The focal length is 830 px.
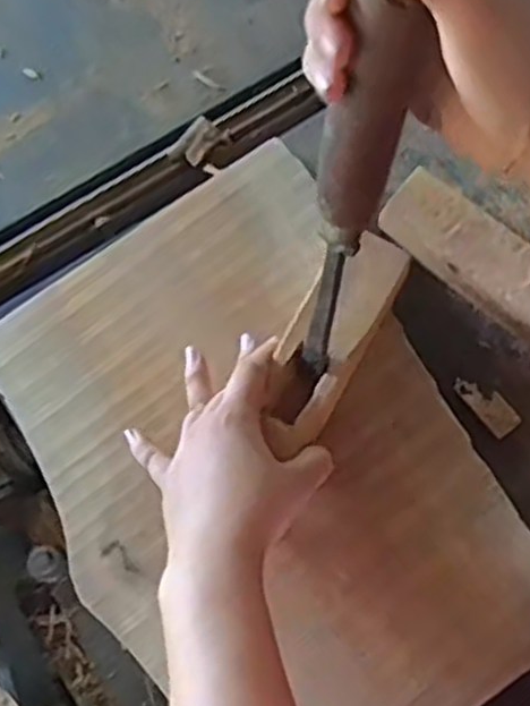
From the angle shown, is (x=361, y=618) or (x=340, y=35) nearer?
(x=340, y=35)

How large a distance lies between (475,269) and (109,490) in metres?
0.262

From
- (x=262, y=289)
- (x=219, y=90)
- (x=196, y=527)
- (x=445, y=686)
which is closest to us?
(x=196, y=527)

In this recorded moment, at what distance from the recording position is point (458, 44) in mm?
291

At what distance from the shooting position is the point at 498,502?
0.478 metres

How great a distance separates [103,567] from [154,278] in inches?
7.13

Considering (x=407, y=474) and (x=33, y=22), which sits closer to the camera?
(x=407, y=474)

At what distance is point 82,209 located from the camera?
0.607 metres

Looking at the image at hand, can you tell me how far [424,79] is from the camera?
0.336 meters

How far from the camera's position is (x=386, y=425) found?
0.500 metres

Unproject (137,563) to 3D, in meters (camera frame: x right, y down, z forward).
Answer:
(-0.075, 0.125, 0.494)

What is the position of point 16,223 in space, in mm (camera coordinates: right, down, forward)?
(-170, -88, 607)

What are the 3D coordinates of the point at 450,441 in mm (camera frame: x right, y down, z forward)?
(112, 54, 491)

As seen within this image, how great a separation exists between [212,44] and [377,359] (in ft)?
0.876

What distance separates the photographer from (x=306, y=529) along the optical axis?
48.2cm

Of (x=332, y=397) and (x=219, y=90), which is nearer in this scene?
(x=332, y=397)

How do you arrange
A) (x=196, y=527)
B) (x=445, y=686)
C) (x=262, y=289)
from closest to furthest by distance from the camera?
1. (x=196, y=527)
2. (x=445, y=686)
3. (x=262, y=289)

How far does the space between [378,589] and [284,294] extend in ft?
0.625

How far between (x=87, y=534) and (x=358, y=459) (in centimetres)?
16.8

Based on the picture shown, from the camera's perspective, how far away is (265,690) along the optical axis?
0.363m

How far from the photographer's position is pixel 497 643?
45.6cm

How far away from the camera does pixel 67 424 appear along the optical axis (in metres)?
0.526

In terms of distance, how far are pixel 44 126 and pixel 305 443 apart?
0.313 m
